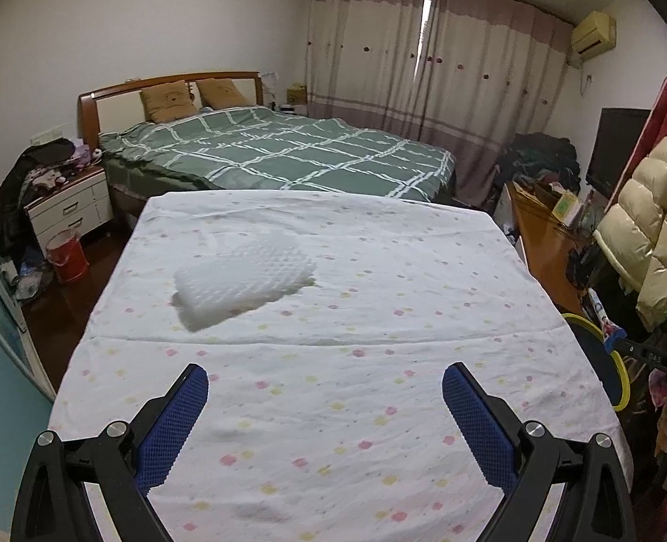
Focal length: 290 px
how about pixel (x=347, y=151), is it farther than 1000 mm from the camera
yes

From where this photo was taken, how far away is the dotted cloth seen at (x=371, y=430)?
191 mm

